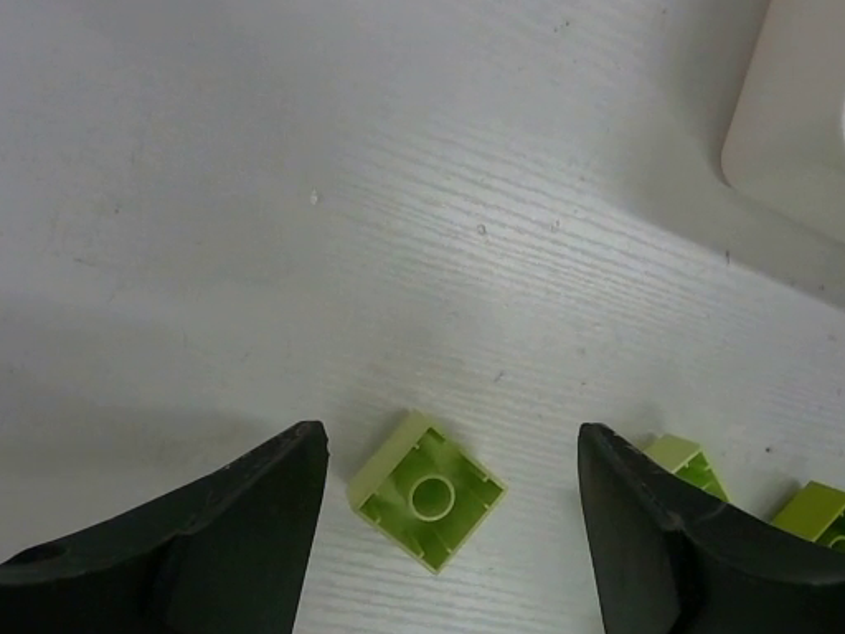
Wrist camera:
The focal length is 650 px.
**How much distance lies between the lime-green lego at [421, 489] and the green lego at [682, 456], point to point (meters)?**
It comes to 0.082 m.

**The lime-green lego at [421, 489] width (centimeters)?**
3.6 cm

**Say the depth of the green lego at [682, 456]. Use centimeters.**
20.1 cm.

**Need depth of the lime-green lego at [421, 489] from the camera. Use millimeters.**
About 178 mm.

